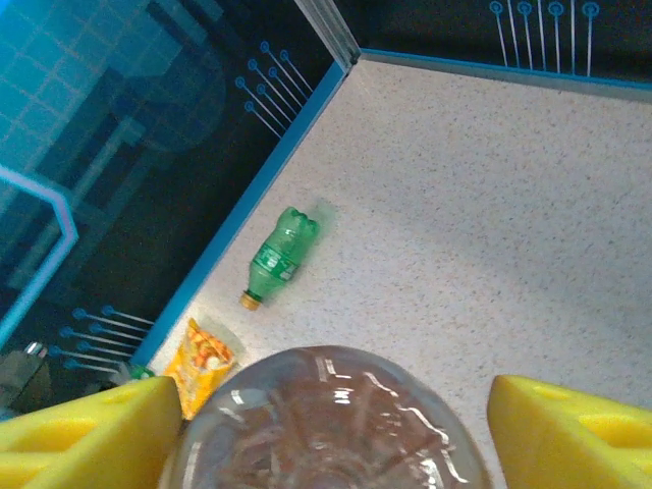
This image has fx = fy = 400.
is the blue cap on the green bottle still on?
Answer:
Cap's on, but it's orange, not blue.
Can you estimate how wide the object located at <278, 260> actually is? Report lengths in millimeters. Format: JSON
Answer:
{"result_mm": 64}
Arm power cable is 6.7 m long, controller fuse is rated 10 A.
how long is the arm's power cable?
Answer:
6.7 m
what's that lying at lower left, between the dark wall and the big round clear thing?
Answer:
It's a yellow-orange snack packet.
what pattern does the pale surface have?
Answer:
Small dark speckles
